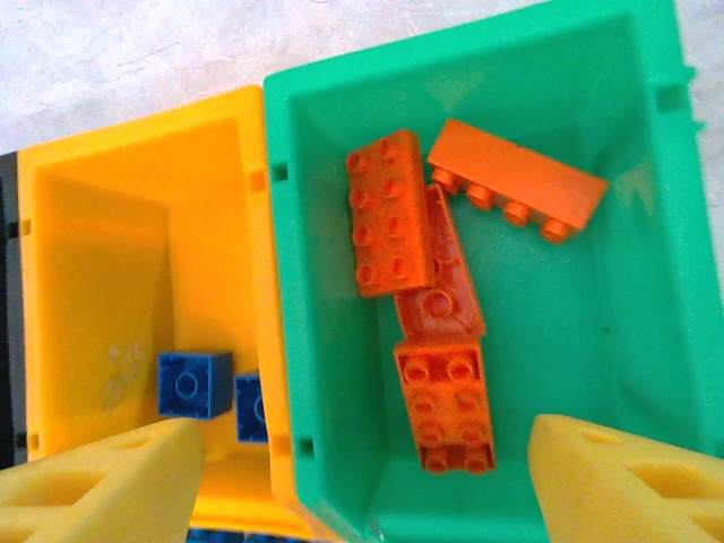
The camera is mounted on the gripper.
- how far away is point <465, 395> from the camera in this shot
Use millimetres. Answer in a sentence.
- The range from the camera to point <465, 395> is 166 millimetres.
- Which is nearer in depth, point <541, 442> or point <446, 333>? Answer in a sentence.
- Of the two, point <541, 442> and point <446, 333>, the one nearest the camera is point <541, 442>.
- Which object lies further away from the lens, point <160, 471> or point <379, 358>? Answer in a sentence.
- Of the two, point <160, 471> and point <379, 358>, the farther is point <379, 358>.
